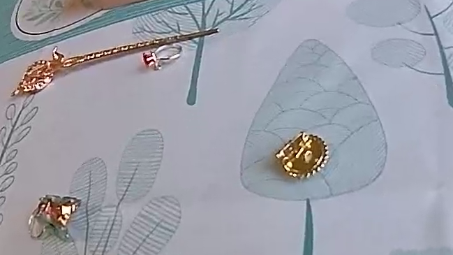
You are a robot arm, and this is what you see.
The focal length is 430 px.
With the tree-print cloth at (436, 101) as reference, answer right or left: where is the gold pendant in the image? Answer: left
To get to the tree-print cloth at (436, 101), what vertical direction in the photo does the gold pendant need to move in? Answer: up
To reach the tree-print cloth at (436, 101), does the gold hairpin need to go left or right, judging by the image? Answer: right
